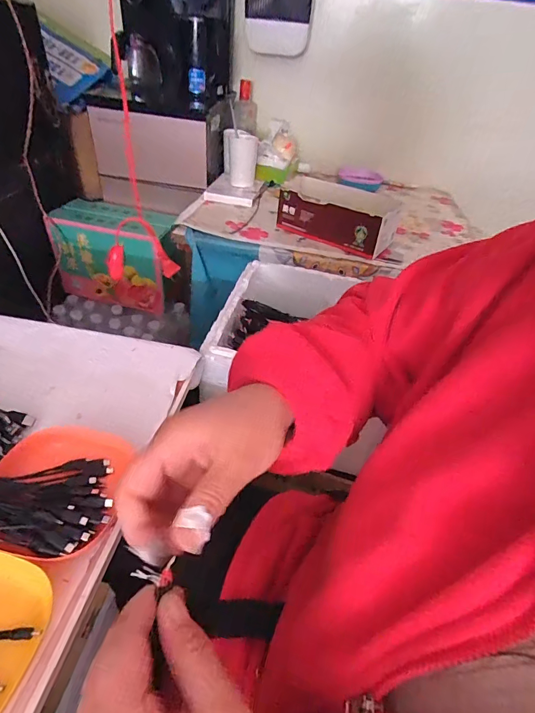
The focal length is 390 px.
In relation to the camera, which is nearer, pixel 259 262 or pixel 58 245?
pixel 259 262

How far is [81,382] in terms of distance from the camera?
21.06 inches

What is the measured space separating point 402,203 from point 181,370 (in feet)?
2.720

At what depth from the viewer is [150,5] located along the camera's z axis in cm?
96.1

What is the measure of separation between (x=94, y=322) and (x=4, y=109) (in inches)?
20.20

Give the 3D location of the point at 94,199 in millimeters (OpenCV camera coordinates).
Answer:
(-497, -454, 1134)

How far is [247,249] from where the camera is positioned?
860 millimetres

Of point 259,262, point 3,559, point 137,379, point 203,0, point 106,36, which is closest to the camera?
point 3,559

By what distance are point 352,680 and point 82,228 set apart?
1.074 meters

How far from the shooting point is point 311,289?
88.1cm

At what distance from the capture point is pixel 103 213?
1053mm

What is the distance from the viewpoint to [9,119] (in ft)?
2.890

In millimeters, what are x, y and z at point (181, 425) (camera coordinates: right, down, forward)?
(-53, 42, 242)

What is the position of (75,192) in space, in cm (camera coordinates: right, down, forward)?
(-53.2, -45.5, 109.2)

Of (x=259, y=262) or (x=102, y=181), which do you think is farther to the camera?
(x=102, y=181)

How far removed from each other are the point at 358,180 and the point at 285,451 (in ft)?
3.794

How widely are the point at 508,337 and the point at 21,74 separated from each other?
1.118m

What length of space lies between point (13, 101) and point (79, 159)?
19.5 cm

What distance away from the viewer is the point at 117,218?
1026 mm

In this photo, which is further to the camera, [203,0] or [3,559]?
[203,0]

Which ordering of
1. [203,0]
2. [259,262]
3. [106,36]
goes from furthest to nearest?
[106,36] → [203,0] → [259,262]

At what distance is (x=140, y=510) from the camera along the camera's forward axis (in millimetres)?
220

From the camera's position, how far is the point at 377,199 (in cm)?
101.4
